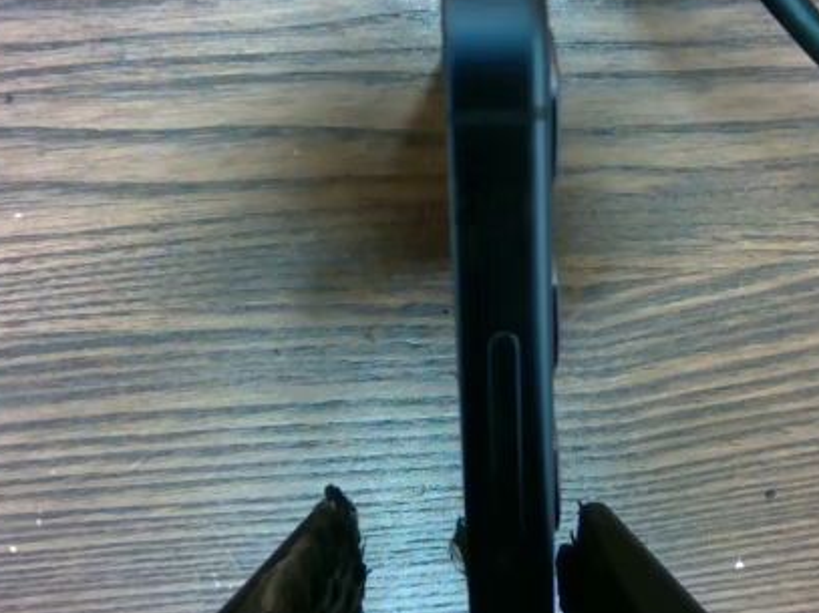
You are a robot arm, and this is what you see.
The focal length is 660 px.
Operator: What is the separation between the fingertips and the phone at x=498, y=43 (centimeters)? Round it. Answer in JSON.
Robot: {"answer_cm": 7}
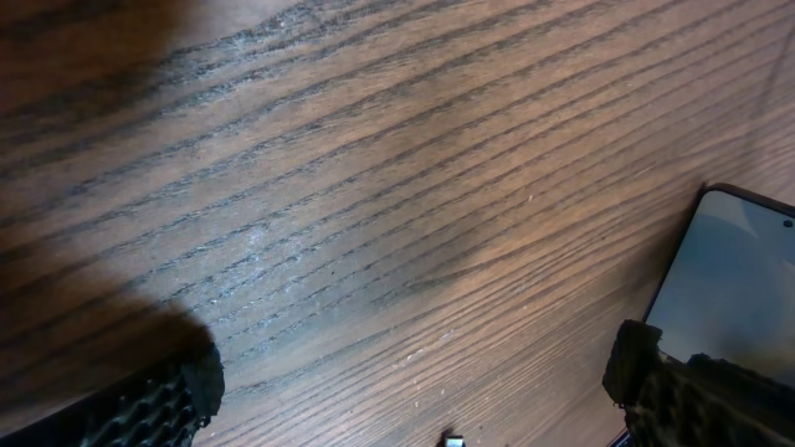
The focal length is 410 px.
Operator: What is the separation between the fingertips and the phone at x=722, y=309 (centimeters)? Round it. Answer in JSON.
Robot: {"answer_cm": 21}
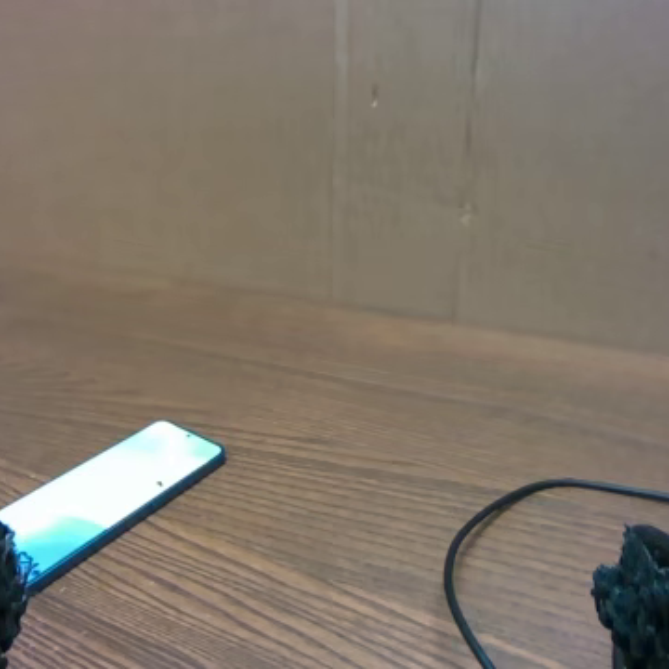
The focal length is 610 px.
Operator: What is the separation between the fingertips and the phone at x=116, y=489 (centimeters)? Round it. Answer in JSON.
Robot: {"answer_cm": 34}
